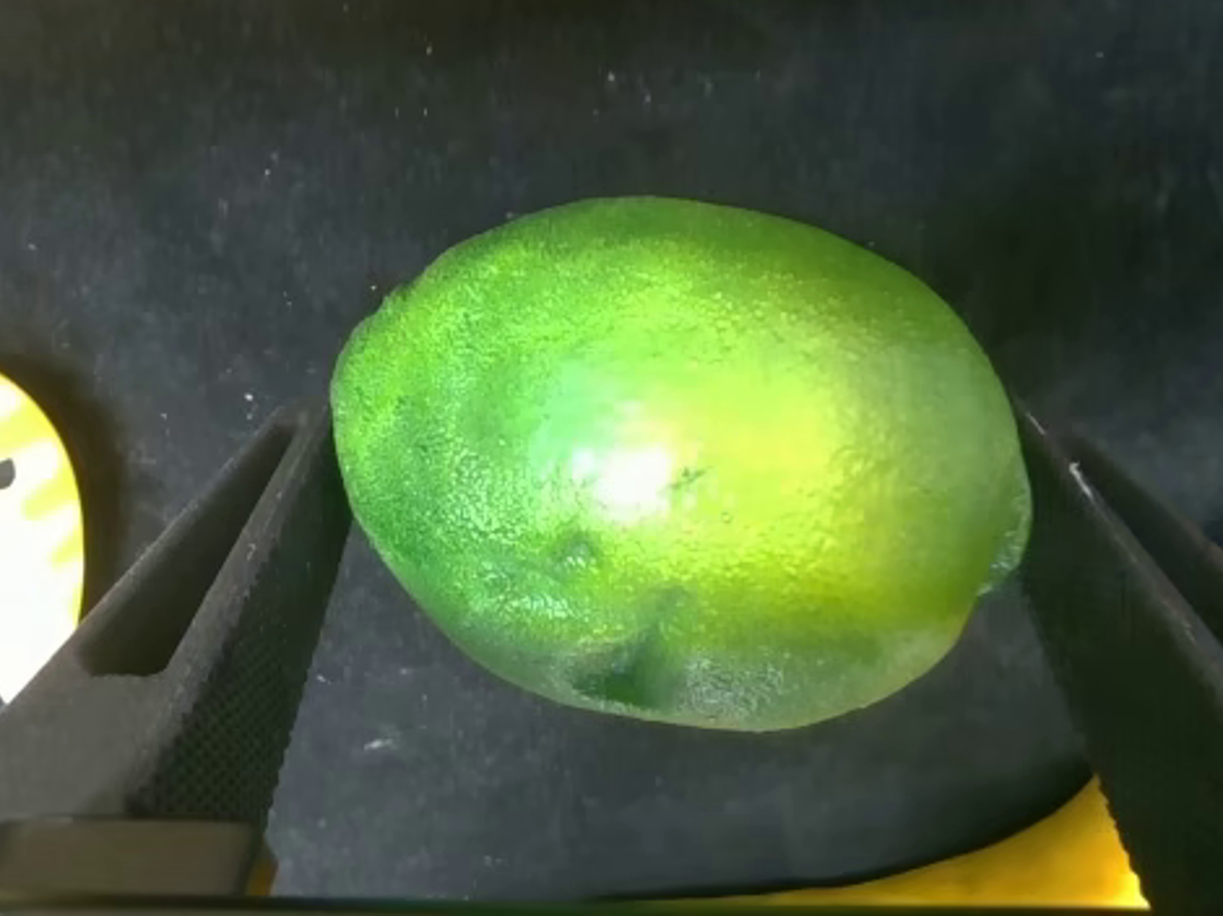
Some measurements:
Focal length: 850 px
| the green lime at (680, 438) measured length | 3.1 inches |
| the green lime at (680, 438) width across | 2.2 inches |
